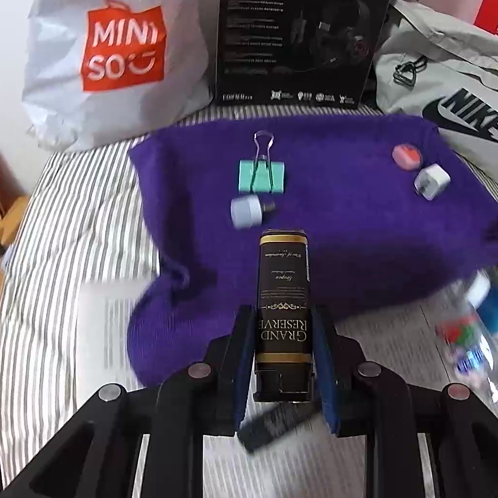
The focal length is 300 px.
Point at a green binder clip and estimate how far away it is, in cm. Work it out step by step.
Pixel: (256, 178)
Endpoints: (260, 192), (263, 130)
Span in the image = √((263 − 260)² + (192 − 130)²) = 62 px
Real span ≈ 5.7 cm
Distance from the camera = focal length × real span / span in the image = 300 × 5.7 / 62 = 27.6 cm
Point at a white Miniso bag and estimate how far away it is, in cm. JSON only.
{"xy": [119, 58], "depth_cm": 20.4}
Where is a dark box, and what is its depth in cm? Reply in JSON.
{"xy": [301, 10], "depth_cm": 27.2}
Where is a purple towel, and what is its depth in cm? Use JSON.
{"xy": [382, 246], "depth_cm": 24.8}
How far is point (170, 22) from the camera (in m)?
0.198
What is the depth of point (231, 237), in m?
0.235
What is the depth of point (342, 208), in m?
0.269
